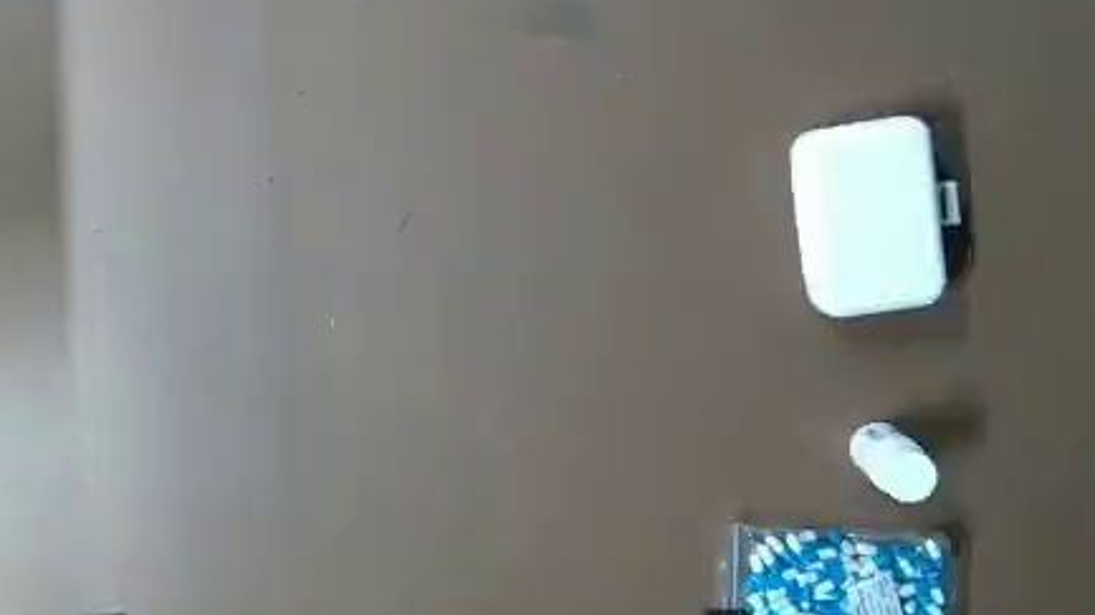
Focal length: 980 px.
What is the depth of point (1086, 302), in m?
0.576
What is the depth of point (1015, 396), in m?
0.585
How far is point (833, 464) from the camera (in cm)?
59.7
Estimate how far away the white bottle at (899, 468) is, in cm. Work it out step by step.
Real size ~ 5.7 cm
Endpoints: (859, 428), (927, 496)
Size in pixels = sqrt((927 - 859)**2 + (496 - 428)**2) = 96 px
Distance = focal length * real size / size in pixels = 980 * 5.7 / 96 = 58.2 cm
